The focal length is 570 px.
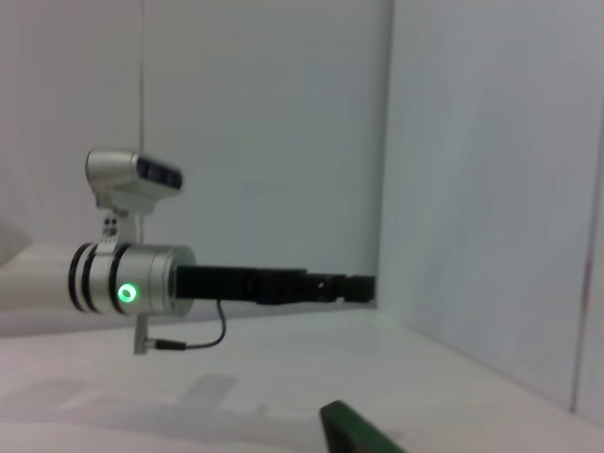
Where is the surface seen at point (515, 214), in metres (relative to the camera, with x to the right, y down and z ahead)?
(0.240, -0.015, 0.664)

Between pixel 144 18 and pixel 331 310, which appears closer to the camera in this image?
pixel 144 18

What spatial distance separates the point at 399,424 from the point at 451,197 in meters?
0.33

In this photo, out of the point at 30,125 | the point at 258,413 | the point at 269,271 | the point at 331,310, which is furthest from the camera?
the point at 331,310

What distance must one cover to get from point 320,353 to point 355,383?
0.337 ft

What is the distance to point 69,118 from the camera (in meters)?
0.73

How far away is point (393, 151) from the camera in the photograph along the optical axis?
886 millimetres

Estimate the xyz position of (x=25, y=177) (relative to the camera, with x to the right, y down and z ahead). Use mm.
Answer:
(-354, -63, 724)

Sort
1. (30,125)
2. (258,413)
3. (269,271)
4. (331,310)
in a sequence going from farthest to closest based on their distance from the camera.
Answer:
(331,310)
(30,125)
(258,413)
(269,271)

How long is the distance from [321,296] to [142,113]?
48.1 centimetres

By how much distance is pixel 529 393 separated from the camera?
2.160ft

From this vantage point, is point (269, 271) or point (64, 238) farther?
point (64, 238)

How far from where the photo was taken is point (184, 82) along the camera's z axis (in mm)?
778

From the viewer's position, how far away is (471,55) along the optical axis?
0.72m

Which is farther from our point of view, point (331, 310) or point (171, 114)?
point (331, 310)

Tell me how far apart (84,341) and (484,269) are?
1.692 feet

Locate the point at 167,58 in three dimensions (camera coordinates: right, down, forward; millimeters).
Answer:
(-187, -224, 763)

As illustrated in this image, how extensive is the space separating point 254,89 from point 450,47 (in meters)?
0.27

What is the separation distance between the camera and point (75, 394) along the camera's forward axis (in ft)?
1.89

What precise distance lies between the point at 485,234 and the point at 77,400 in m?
0.49

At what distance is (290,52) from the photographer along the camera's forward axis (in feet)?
2.72

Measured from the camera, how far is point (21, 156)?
718mm

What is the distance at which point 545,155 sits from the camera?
62.2 centimetres
